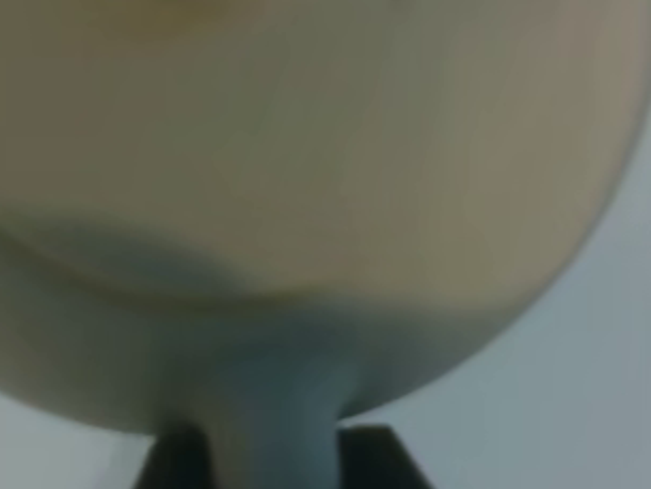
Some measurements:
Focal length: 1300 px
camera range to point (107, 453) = 48.0 centimeters
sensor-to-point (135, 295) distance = 15.5 centimeters
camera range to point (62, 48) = 15.7 centimeters
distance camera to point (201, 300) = 15.5 centimeters
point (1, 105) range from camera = 15.5 centimeters
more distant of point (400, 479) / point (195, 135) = point (195, 135)
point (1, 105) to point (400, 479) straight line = 7.6 centimeters
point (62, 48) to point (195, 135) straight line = 2.0 centimeters
